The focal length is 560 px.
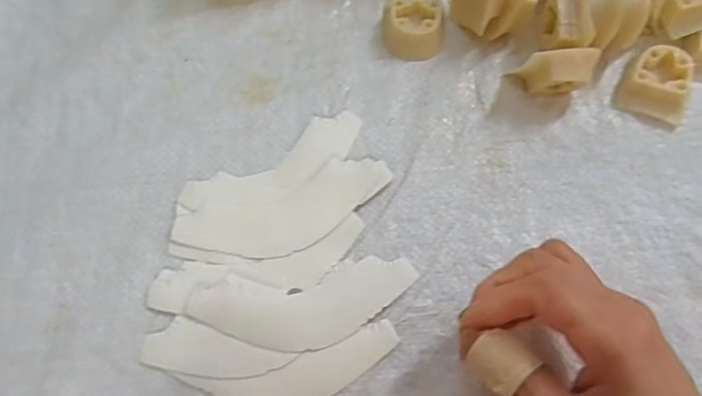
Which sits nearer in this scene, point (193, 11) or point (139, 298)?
point (139, 298)

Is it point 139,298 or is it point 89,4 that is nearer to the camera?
point 139,298

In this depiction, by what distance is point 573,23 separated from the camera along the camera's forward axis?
31.1 centimetres

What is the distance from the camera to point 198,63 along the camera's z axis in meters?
0.350

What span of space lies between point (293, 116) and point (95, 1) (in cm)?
16.1

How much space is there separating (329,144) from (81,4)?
0.195 metres

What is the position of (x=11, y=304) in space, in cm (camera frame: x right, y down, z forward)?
(-17.9, 5.6, 29.3)

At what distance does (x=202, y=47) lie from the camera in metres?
0.353

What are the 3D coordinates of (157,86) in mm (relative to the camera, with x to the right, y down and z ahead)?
(-120, -69, 345)

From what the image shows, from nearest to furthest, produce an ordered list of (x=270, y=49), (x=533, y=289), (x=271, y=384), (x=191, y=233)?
(x=533, y=289), (x=271, y=384), (x=191, y=233), (x=270, y=49)

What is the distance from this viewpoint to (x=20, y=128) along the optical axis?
334 millimetres

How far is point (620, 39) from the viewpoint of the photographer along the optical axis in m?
0.318

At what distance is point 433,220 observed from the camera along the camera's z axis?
0.311 metres

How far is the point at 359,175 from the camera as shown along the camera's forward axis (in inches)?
12.44

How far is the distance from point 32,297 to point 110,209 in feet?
0.197

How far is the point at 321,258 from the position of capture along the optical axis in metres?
0.301

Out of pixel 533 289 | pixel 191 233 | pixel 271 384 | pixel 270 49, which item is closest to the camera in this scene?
pixel 533 289

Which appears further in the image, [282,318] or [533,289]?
[282,318]

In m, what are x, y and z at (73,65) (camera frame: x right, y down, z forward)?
(-0.175, -0.083, 0.349)

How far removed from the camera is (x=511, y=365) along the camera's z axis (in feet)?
0.729

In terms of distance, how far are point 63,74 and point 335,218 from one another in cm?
19.6

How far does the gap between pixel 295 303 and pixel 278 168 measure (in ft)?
0.260

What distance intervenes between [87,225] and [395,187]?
174mm
